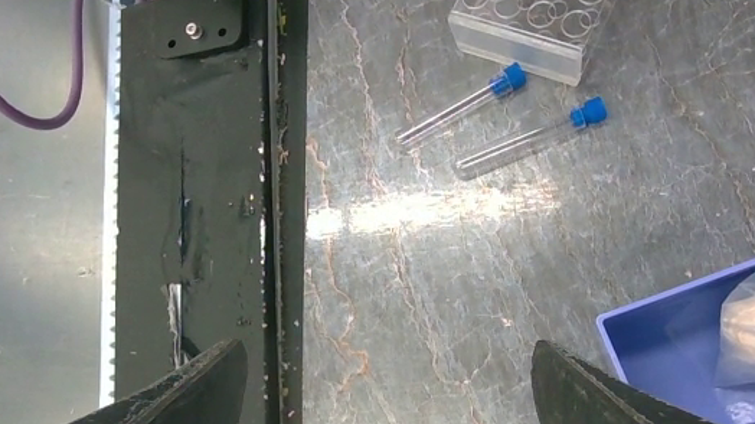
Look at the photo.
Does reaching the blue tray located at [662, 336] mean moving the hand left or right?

right

